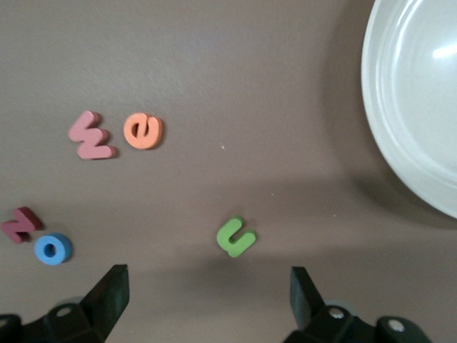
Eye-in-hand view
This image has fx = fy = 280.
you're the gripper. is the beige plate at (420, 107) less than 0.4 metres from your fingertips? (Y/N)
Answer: Y.
